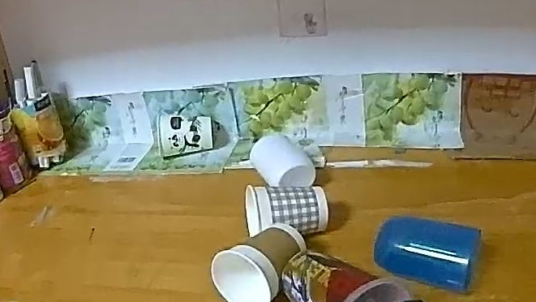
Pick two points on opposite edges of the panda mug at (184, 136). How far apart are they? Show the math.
Real span ≈ 8.6 cm
Edges: (159, 136), (214, 136)
Apparent span = 214 − 159 = 55 px
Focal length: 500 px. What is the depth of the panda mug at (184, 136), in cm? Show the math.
Distance = focal length × real span / apparent span = 500 × 8.6 / 55 = 78.2 cm
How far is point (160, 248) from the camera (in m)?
0.607
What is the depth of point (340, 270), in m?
0.410
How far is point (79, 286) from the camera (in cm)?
56.5
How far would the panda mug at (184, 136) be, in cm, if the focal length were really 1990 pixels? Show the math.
Distance = focal length × real span / apparent span = 1990 × 8.6 / 55 = 311.2 cm
